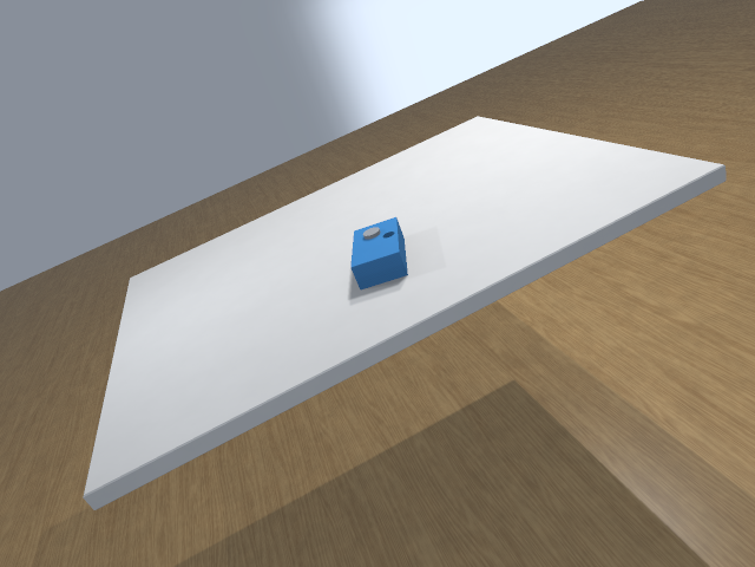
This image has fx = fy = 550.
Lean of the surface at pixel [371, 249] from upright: 90°
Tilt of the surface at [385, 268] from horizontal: 90°
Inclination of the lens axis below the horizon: 27°
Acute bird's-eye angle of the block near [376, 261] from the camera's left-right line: 90°
